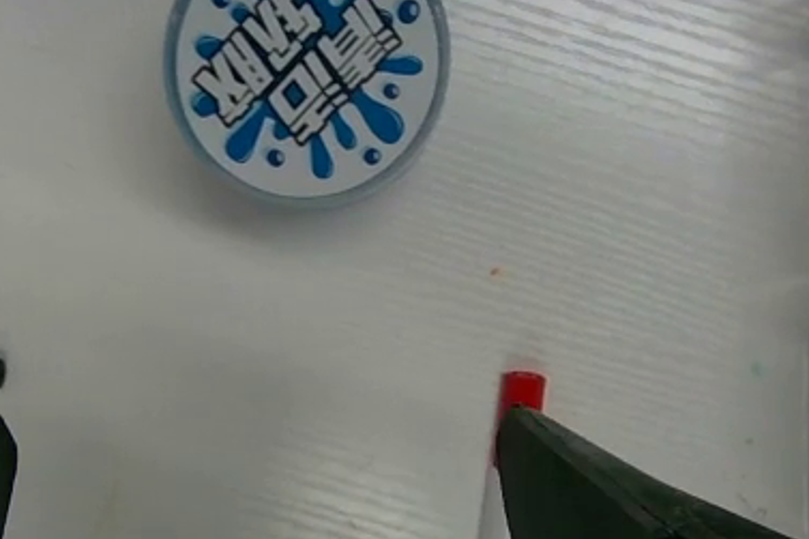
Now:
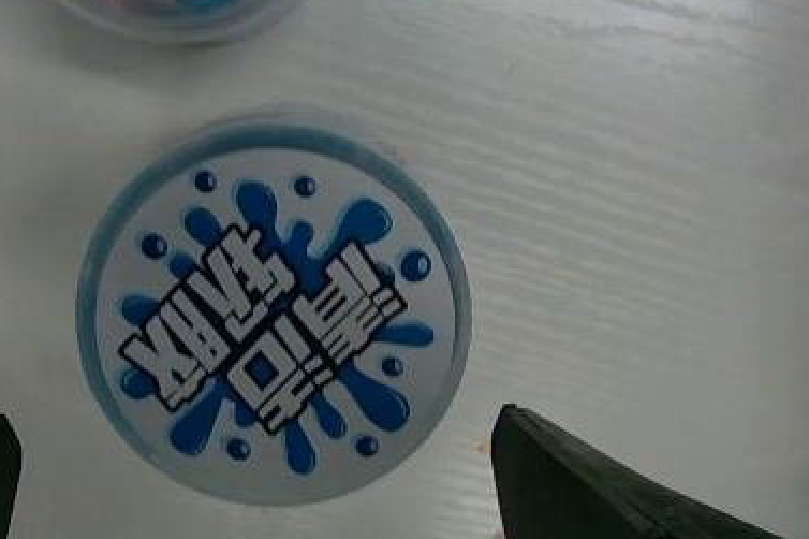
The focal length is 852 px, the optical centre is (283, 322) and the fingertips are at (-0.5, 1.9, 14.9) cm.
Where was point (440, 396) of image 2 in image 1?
[428, 115]
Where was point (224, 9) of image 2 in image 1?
out of view
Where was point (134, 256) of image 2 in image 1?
[206, 6]
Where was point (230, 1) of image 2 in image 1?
out of view
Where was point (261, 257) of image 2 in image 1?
[296, 6]
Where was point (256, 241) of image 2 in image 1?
out of view
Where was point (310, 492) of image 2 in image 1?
[328, 193]
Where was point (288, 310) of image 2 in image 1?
[315, 46]
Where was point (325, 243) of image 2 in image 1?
out of view
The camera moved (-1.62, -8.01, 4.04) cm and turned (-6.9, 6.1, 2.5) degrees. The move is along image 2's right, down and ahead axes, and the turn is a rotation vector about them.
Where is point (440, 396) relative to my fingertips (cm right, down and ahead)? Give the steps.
In image 1: (428, 115)
Lens distortion: small
With the camera's turn undone = (428, 115) rotated by (6.9, -6.1, -2.5) degrees = (328, 1)
Shift in y = 1 - 396 = -395 px
Pixels from centre = 1 - 322 = -321 px
Depth = (focal length * move down - pixels from centre * move ahead) / shift = (852 * (-8.01) - (-321) * 4.04) / (-395) = (-6824.52 - (-1296.84)) / (-395) = -5527.68 / (-395) = 14.0 cm
Right of the camera = (x - centre x) * depth / focal length = (440 - 283) * 14.0 / 852 = 2.6 cm
Down from the camera = (y - centre y) * depth / focal length = (396 - 322) * 14.0 / 852 = 1.2 cm
From the fingertips = (right, down, depth) - fingertips = (2.6, 1.2, 14.0) - (-0.5, 1.9, 14.9) = (3.1, -0.7, -0.9) cm
Between the fingers? maybe
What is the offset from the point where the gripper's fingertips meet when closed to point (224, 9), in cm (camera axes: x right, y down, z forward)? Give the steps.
In image 1: out of view, so can't triangulate
Depth by eye: about 14.4 cm
Right of the camera = (x - centre x) * depth / focal length = (224 - 283) * 14.4 / 852 = -1.0 cm
Down from the camera = (y - centre y) * depth / focal length = (9 - 322) * 14.4 / 852 = -5.3 cm
From the fingertips = (right, down, depth) - fingertips = (-1.0, -5.3, 14.4) - (-0.5, 1.9, 14.9) = (-0.5, -7.2, -0.5) cm
Between the fingers? no
